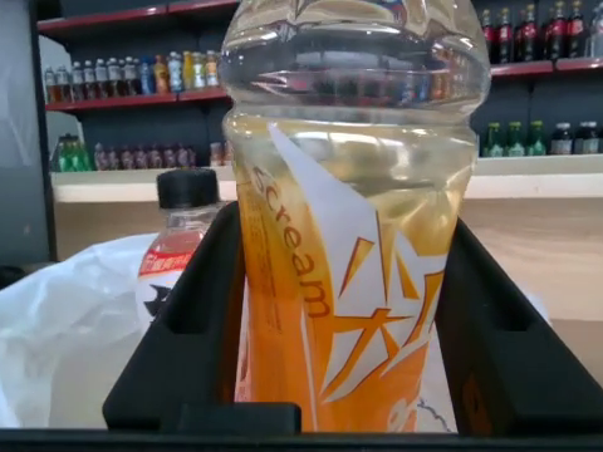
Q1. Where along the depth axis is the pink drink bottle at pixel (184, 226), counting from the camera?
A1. 20.7 cm

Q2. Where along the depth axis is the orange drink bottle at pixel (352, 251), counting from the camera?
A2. 8.7 cm

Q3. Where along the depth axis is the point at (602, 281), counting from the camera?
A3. 43.6 cm

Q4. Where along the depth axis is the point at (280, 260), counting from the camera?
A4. 9.1 cm

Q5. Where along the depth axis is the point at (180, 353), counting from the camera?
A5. 7.4 cm

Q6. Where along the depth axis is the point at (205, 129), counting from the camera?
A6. 201.4 cm

